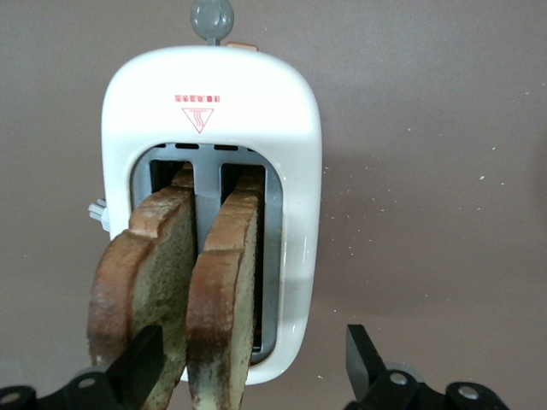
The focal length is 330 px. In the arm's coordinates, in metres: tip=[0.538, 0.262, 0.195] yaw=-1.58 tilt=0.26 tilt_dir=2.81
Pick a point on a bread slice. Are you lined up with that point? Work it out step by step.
Bread slice: at (141, 284)
Spot straight below the gripper: (265, 286)
Gap right in the picture: about -0.044 m
Gap up in the picture: about 0.039 m
Picture right, in the arm's axes = (cos(yaw), sin(yaw)) = (cos(-1.58), sin(-1.58)) = (-0.009, -1.000)
Picture up, in the arm's axes = (-sin(yaw), cos(yaw)) = (1.000, -0.009)
Move = gap right * picture right + gap up * picture up = -0.044 * (-0.009, -1.000) + 0.039 * (1.000, -0.009) = (0.039, 0.044) m
Goal = tip + move = (0.538, 0.262) + (0.039, 0.044) = (0.577, 0.306) m
Length of the move = sqrt(0.039^2 + 0.044^2) = 0.059 m
Lined up (within 0.02 m)? 0.059 >= 0.02, so no
